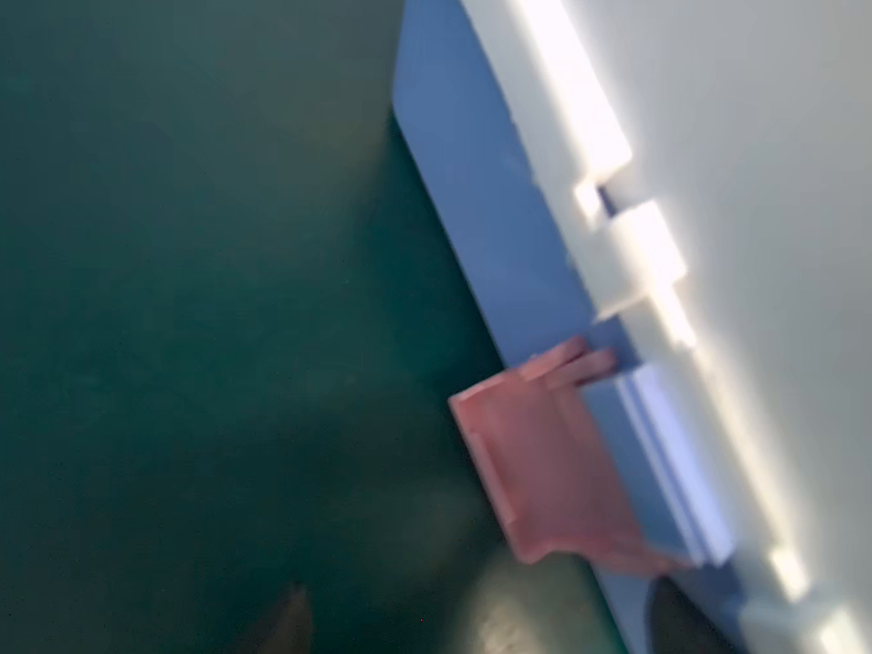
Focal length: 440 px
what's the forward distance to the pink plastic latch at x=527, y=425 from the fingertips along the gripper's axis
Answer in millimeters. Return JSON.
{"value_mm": 26}
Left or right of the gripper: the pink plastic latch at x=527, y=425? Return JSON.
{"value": "right"}
